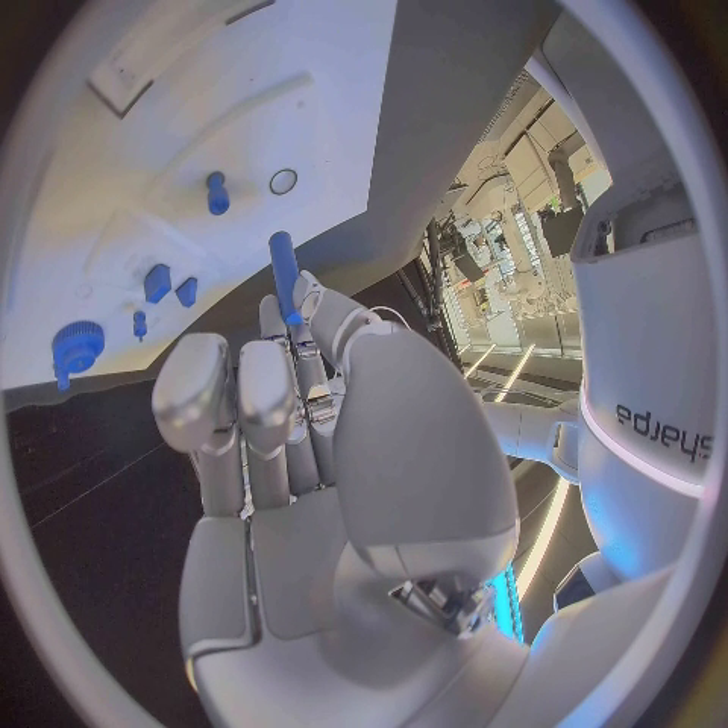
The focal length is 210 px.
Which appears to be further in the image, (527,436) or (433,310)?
(433,310)

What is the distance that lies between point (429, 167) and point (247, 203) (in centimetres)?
21.0

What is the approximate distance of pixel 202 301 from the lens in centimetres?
19.5

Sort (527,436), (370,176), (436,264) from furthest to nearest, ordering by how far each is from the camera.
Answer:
(436,264)
(527,436)
(370,176)

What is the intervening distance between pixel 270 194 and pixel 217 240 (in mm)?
55

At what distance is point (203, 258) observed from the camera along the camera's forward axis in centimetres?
14.2

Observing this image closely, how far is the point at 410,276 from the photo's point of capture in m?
0.67

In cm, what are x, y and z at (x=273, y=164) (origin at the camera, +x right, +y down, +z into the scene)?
(-5.7, -10.9, 10.8)

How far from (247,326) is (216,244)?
25.3 centimetres

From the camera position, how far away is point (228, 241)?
0.15m

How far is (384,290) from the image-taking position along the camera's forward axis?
653 millimetres

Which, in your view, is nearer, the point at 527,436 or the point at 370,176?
the point at 370,176

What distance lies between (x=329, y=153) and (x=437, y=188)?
0.21m

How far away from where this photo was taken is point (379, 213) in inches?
10.10

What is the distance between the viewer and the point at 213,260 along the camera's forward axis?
153 mm

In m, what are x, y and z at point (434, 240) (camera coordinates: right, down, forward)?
(0.240, -0.303, 0.561)

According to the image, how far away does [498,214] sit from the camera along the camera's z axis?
203.3cm
